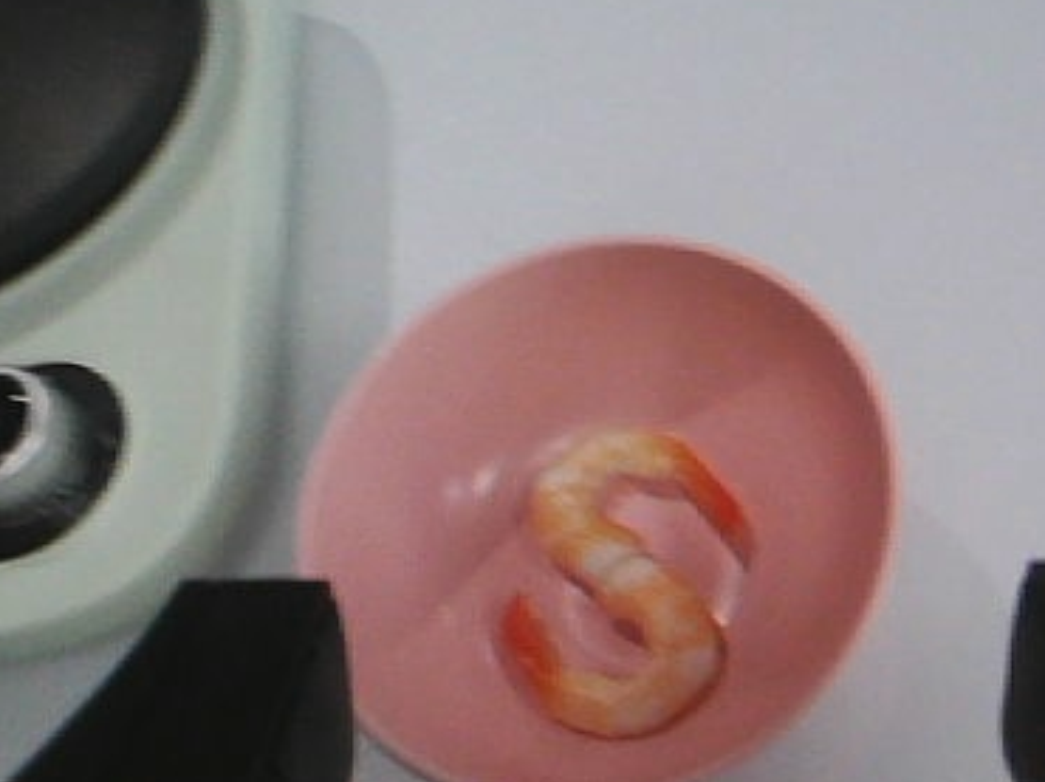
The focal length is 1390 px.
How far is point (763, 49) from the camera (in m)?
0.430
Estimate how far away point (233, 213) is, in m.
0.358
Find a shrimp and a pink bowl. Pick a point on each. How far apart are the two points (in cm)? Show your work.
Shrimp: pixel (648, 599), depth: about 33.2 cm
Pink bowl: pixel (687, 340), depth: about 33.6 cm
Difference across the image: about 6.3 cm
Depth difference = 33.6 - 33.2 = 0.4 cm
Straight-line distance = sqrt(difference across the image^2 + depth difference^2) = sqrt(6.3^2 + 0.4^2) = 6.3 cm
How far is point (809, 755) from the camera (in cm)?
32.3
